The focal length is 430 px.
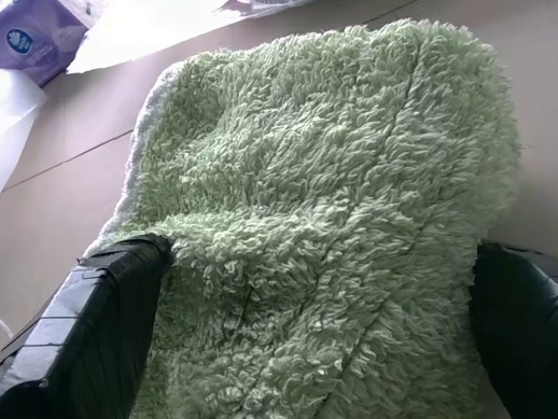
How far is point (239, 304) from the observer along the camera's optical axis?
0.087 metres

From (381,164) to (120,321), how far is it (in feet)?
0.184

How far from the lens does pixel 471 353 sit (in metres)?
0.081

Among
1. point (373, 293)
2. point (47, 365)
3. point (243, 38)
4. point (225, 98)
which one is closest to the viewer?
point (47, 365)

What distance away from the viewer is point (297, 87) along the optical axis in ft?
0.350

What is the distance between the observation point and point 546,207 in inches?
3.96

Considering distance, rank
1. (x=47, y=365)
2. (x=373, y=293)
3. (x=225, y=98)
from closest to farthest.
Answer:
1. (x=47, y=365)
2. (x=373, y=293)
3. (x=225, y=98)

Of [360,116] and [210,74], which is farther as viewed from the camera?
[210,74]

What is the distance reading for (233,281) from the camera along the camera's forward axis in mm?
88

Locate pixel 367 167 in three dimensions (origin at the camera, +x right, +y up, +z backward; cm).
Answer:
(1.7, 0.8, -8.5)

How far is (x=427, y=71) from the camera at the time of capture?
0.286 ft

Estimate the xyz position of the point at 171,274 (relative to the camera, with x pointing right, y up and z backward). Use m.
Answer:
(-0.025, -0.015, -0.098)

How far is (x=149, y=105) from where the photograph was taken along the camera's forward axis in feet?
0.433

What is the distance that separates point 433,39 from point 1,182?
0.385m

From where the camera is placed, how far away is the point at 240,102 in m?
0.118

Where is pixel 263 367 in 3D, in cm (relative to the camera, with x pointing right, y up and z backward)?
(-0.3, -2.9, -7.8)

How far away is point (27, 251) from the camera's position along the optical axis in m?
0.256

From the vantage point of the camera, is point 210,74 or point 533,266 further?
point 210,74

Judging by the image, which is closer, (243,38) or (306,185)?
(306,185)

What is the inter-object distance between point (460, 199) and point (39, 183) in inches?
12.40

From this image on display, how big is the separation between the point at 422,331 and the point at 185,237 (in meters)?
0.056

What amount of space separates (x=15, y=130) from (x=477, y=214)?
1.450ft

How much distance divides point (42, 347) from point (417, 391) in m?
0.061
